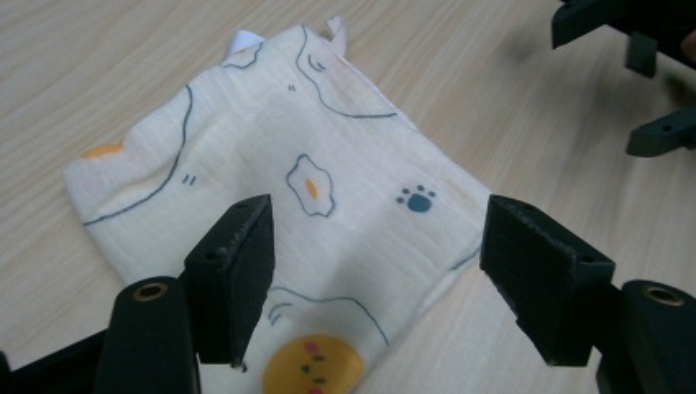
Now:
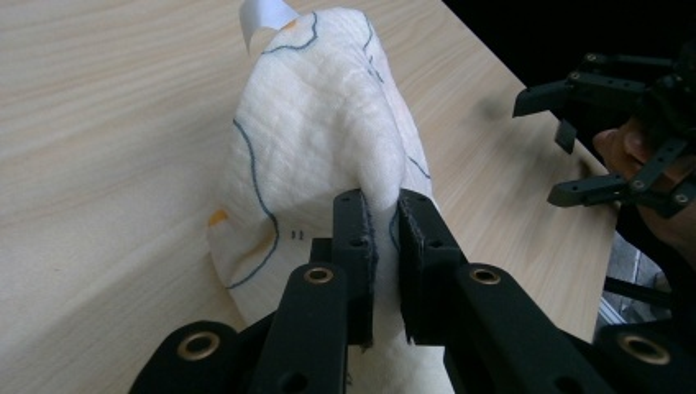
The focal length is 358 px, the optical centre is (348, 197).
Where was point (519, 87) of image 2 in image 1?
[555, 6]
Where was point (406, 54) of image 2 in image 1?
[395, 23]
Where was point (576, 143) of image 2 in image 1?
[660, 59]
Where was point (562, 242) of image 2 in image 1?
[661, 203]
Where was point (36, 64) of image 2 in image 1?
out of view
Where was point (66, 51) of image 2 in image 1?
out of view
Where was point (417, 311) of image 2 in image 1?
on the gripper
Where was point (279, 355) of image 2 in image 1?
on the gripper
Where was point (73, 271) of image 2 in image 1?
out of view
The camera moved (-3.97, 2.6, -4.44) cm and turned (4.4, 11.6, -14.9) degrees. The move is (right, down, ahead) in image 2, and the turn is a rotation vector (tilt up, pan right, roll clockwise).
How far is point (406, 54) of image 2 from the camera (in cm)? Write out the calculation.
Match in image 1: (395, 23)
Lens distortion: small
With the camera's turn undone = (395, 23) rotated by (-4.4, -11.6, 14.9) degrees = (360, 66)
Disparity in x = 360 − 406 = -46 px
Pixels from centre = 360 − 348 = 12 px
Depth = (focal length × move right − pixels from centre × move ahead) / disparity = (358 × (-3.97) − 12 × (-4.44)) / (-46) = (-1421.26 − (-53.28)) / (-46) = -1367.98 / (-46) = 29.7 cm
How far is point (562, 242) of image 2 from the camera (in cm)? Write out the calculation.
Match in image 1: (661, 203)
Lens distortion: small
With the camera's turn undone = (661, 203) rotated by (-4.4, -11.6, 14.9) degrees = (541, 290)
Disparity in y = 290 − 242 = 48 px
Pixels from centre = 290 − 197 = 93 px
Depth = (focal length × move down − pixels from centre × move ahead) / disparity = (358 × 2.6 − 93 × (-4.44)) / 48 = (930.8 − (-412.92)) / 48 = 1343.72 / 48 = 28.0 cm
